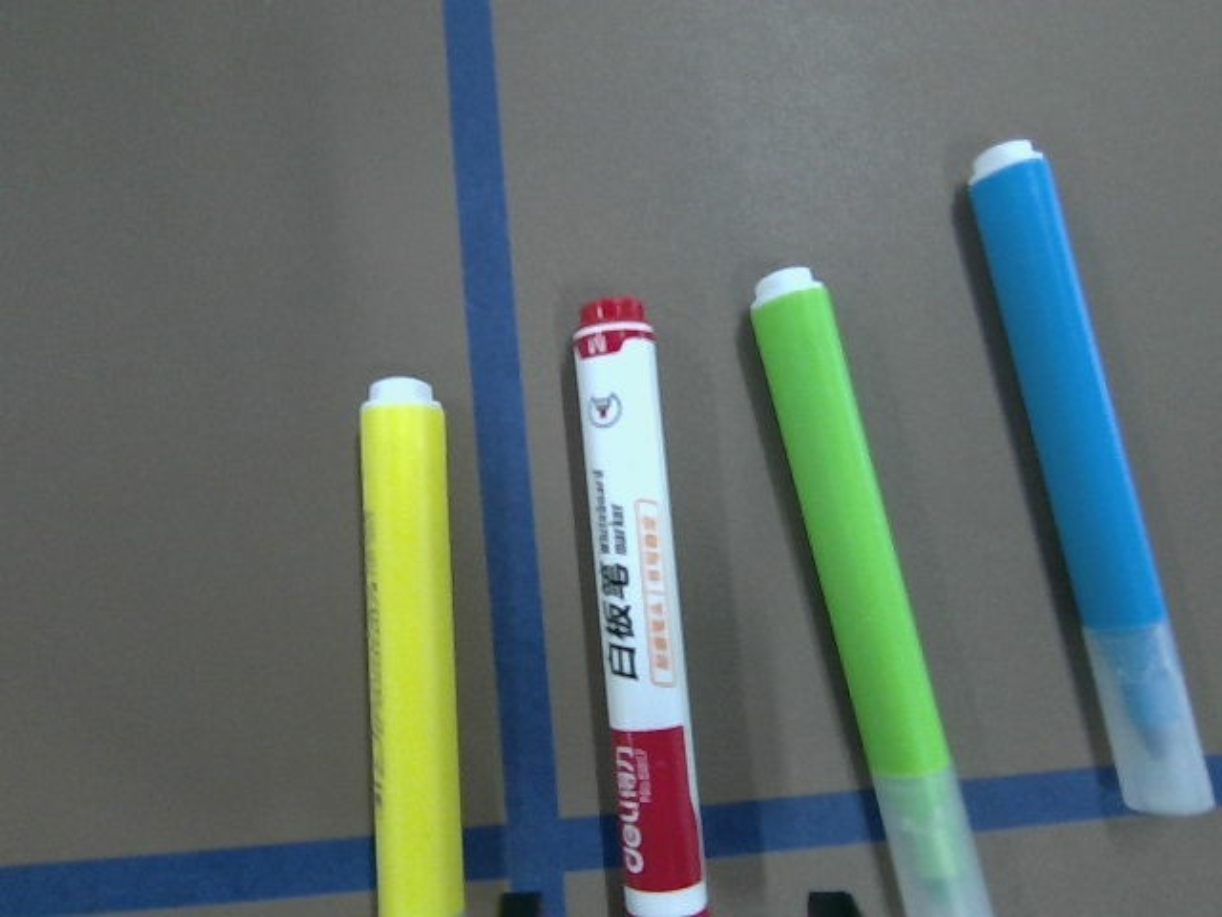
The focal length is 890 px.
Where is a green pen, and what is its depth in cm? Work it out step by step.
Pixel: (846, 554)
Edge pixels: (826, 609), (906, 587)
Size in the image = √((906 - 826)² + (609 - 587)²) = 83 px
Actual size ≈ 1.5 cm
Depth = focal length × actual size / size in the image = 890 × 1.5 / 83 = 16.1 cm
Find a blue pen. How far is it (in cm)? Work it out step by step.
Pixel: (1072, 419)
Edge pixels: (1003, 144), (1173, 815)
Size in the image = √((1173 - 1003)² + (815 - 144)²) = 692 px
Actual size ≈ 13.4 cm
Depth = focal length × actual size / size in the image = 890 × 13.4 / 692 = 17.2 cm
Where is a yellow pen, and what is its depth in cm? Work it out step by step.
Pixel: (413, 648)
Edge pixels: (368, 649), (454, 645)
Size in the image = √((454 - 368)² + (649 - 645)²) = 86 px
Actual size ≈ 1.5 cm
Depth = focal length × actual size / size in the image = 890 × 1.5 / 86 = 15.5 cm
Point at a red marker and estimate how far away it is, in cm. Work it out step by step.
Pixel: (632, 633)
Edge pixels: (601, 612), (679, 605)
Size in the image = √((679 - 601)² + (612 - 605)²) = 78 px
Actual size ≈ 1.5 cm
Depth = focal length × actual size / size in the image = 890 × 1.5 / 78 = 17.1 cm
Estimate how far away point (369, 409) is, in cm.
16.5
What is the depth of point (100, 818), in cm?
16.7
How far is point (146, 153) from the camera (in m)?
0.181
